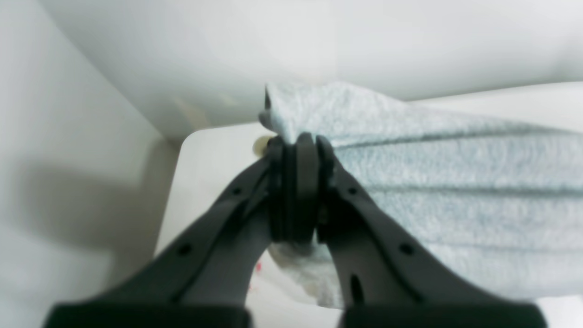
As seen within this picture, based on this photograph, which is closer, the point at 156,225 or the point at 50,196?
the point at 50,196

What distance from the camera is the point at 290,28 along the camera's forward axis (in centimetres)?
49.7

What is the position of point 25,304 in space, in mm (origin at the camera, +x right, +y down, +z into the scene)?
(-450, 238, 424)

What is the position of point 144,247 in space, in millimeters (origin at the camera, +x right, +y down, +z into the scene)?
(-379, 218, 658)

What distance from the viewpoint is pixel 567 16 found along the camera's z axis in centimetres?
44.8

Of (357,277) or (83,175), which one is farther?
(83,175)

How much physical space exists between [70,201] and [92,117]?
0.183 meters

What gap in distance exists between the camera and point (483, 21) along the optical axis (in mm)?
467

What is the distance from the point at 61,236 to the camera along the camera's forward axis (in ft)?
1.585

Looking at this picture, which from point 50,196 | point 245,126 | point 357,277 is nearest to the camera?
point 357,277

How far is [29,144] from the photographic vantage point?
443 millimetres

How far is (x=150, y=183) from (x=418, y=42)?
72.6 cm

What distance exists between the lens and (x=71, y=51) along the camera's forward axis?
1.698 feet

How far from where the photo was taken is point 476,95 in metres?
0.557

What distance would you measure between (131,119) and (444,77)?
76.1cm

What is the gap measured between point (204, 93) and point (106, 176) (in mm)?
289

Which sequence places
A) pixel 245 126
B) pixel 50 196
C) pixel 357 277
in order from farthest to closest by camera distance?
1. pixel 245 126
2. pixel 50 196
3. pixel 357 277

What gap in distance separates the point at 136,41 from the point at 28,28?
0.164 m

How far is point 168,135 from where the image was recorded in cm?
76.6

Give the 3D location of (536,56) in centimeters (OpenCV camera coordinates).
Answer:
(52.5, -23.0, 51.7)

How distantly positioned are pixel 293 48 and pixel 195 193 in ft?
1.261

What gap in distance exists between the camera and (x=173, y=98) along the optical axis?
2.122 feet
